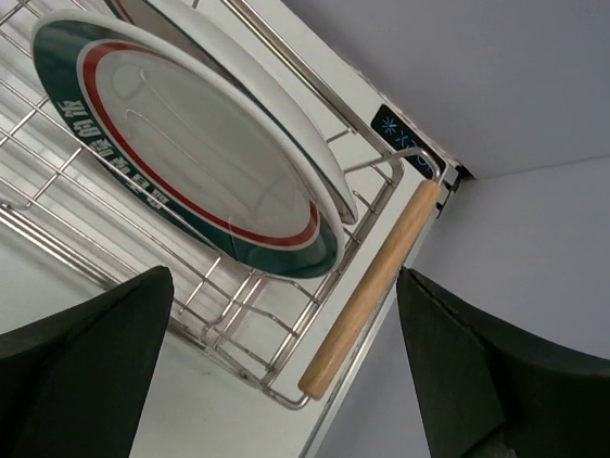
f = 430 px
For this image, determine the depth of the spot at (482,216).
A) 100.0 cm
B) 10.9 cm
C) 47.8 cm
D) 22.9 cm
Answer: C
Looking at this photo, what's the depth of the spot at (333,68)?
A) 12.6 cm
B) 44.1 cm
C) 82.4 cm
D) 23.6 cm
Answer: B
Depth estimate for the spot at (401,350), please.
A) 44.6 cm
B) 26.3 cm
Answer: A
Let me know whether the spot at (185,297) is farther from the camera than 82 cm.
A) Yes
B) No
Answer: B
